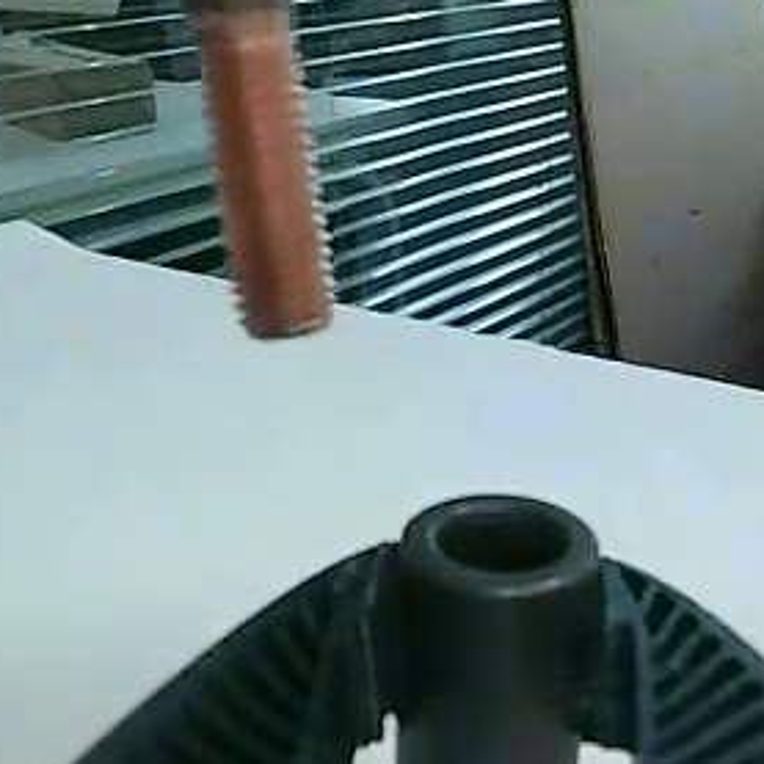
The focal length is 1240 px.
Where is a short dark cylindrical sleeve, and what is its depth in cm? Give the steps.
Position in the image: (492, 712)
Edge pixels: (406, 695), (583, 695)
Apparent size = 583 - 406 = 177 px
True size: about 1.7 cm
Distance from the camera = focal length * true size / apparent size = 1240 * 1.7 / 177 = 11.9 cm
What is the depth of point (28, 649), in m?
0.319
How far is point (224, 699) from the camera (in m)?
0.101
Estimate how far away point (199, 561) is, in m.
0.361
